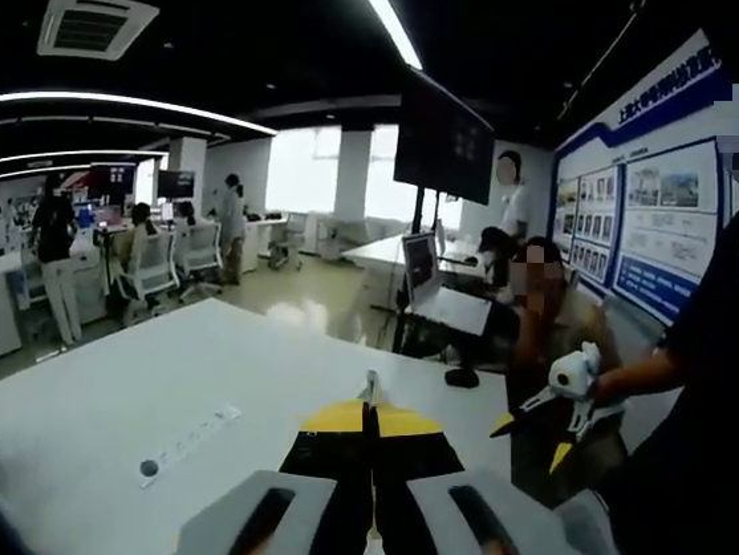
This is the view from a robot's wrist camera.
Taking 200 centimetres as the threshold, is the surface at [373, 134] beyond it from the camera? Return a boolean.

True

i need the depth for the flat strip located at [190, 444]
In cm, please. Spell it out.

Thirty-nine centimetres

Relative to the surface at [398, 432], how far back does the surface at [216, 195] sit? In cm, please. Spell it out.

Five hundred eighty-one centimetres

Does the gap between the lens and the surface at [354, 387] exceed 100 centimetres? Return a boolean.

False

I want to know how far the monitor located at [419, 264] is from the camera. In cm, please. Spell it out.

Ninety-eight centimetres

How far away from the viewer does the surface at [548, 156] sit? In cm, please. Spell it out.

Three hundred sixty-four centimetres

